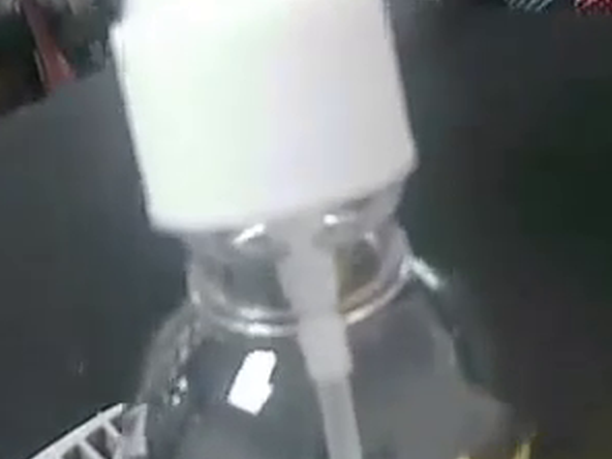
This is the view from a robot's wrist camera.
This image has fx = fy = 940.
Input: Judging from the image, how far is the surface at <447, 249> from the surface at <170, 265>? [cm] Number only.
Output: 8.4
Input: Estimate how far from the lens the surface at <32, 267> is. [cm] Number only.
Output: 29.8
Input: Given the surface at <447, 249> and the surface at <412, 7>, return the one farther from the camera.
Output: surface at <412, 7>
